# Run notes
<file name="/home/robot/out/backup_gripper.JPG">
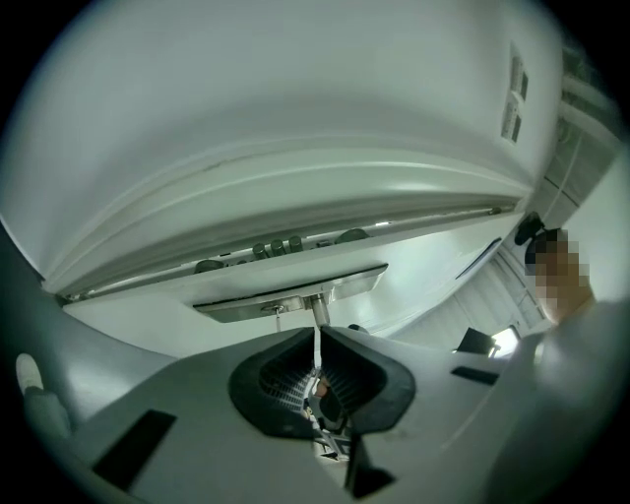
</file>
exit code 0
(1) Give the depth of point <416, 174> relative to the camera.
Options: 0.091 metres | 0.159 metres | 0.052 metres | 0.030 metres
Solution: 0.159 metres
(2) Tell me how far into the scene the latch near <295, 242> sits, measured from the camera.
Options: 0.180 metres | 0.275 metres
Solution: 0.180 metres
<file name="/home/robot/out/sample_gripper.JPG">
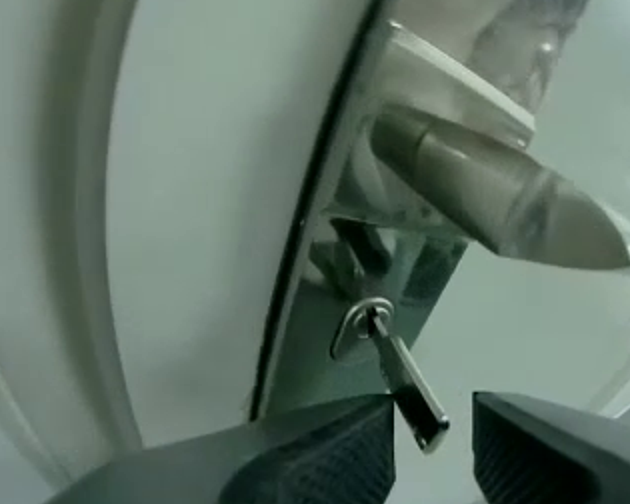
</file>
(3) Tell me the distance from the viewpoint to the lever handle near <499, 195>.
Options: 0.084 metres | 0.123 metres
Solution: 0.084 metres
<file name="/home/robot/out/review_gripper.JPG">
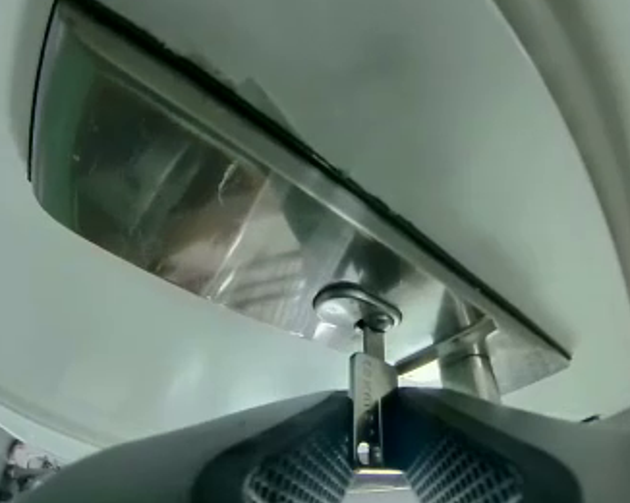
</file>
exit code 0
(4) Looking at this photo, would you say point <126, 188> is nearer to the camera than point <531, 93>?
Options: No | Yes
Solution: No
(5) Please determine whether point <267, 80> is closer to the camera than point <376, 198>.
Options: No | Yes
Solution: Yes
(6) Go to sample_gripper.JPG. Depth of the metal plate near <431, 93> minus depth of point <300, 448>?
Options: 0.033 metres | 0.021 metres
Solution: 0.033 metres
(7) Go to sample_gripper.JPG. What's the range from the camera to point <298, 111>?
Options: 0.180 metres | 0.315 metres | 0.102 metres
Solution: 0.102 metres
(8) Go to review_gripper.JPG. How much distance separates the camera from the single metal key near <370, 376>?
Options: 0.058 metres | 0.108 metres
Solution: 0.108 metres
